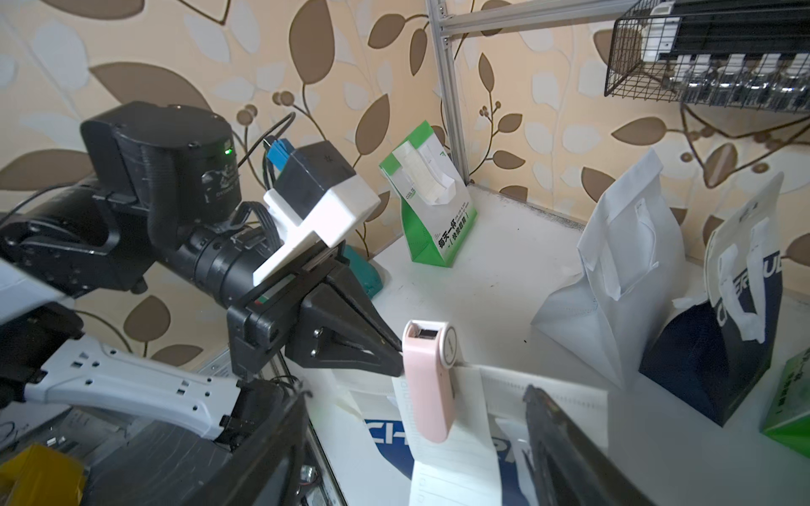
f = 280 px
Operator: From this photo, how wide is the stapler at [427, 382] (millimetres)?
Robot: 29 mm.
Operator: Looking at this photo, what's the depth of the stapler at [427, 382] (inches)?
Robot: 7 in.
